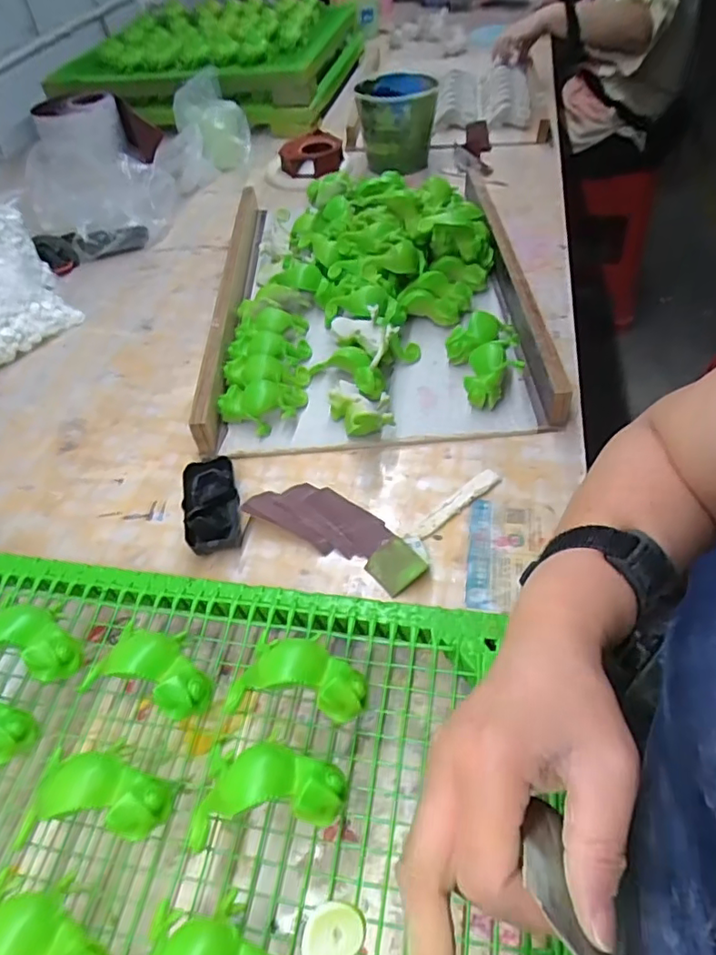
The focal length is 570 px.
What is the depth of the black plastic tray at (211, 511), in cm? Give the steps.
Endpoints: (205, 461), (215, 553)
True size ~ 9.1 cm
Apparent size = sqrt((215 - 205)**2 + (553 - 461)**2) = 93 px
Depth = focal length * true size / apparent size = 570 * 9.1 / 93 = 55.8 cm
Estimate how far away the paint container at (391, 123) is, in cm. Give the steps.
Endpoints: (401, 72), (401, 175)
True size ~ 17.5 cm
Apparent size = 175 - 72 = 103 px
Depth = focal length * true size / apparent size = 570 * 17.5 / 103 = 96.8 cm
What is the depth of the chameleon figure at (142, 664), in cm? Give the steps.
Endpoints: (93, 664), (212, 701)
True size ~ 8.8 cm
Apparent size = sqrt((212 - 93)**2 + (701 - 664)**2) = 125 px
Depth = focal length * true size / apparent size = 570 * 8.8 / 125 = 40.1 cm
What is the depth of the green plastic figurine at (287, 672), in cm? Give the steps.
Endpoints: (232, 682), (367, 693)
True size ~ 9.3 cm
Apparent size = sqrt((367 - 232)**2 + (693 - 682)**2) = 135 px
Depth = focal length * true size / apparent size = 570 * 9.3 / 135 = 39.3 cm
